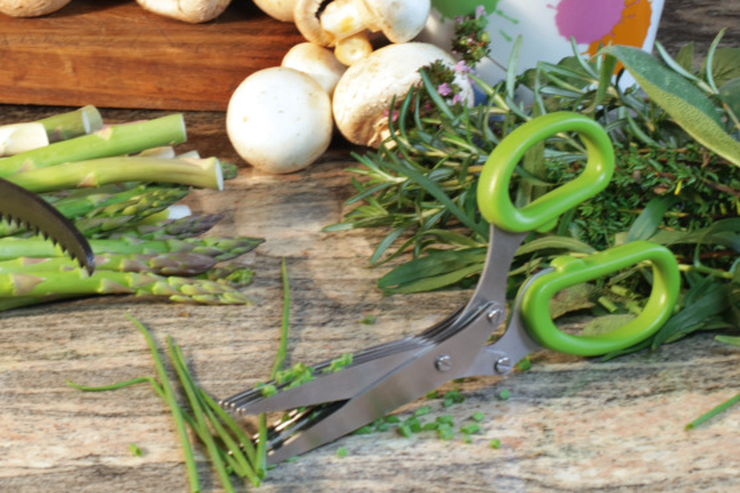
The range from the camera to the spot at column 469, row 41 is 85.6 cm.
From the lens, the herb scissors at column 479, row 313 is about 71.4 cm away.
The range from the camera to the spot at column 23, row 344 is 78.2 cm.
